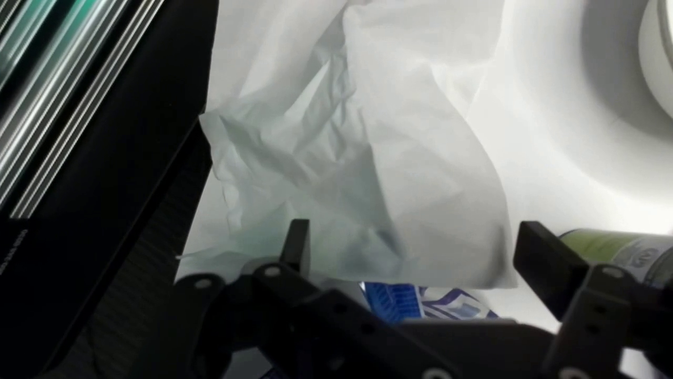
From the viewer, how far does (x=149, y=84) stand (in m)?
0.23

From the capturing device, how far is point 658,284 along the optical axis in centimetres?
13.7

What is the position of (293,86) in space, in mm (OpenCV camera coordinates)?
(-25, -56, 208)

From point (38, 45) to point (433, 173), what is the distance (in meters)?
0.20

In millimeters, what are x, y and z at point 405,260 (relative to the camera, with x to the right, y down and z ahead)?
(28, 29, 163)

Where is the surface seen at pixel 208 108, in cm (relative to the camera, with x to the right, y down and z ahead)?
(-7.5, -4.7, 22.1)

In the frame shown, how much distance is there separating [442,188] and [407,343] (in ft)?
0.34

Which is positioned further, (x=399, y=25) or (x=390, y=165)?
(x=399, y=25)

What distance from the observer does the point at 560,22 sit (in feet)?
0.73

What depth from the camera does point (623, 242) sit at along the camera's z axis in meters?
0.17

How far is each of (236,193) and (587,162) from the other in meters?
0.20

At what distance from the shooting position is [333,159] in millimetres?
171

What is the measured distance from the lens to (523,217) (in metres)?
0.22

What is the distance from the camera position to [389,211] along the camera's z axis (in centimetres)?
16.1

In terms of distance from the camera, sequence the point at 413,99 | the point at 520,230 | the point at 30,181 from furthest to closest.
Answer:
the point at 30,181, the point at 413,99, the point at 520,230

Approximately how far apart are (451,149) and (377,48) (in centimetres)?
6.0

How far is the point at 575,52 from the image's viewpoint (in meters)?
0.22

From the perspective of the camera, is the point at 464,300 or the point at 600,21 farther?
the point at 600,21

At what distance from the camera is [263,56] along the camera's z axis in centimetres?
22.2

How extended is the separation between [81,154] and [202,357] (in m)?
0.19

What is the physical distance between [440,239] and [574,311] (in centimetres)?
7.6

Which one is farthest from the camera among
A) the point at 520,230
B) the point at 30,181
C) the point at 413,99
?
the point at 30,181

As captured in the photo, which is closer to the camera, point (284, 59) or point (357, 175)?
point (357, 175)
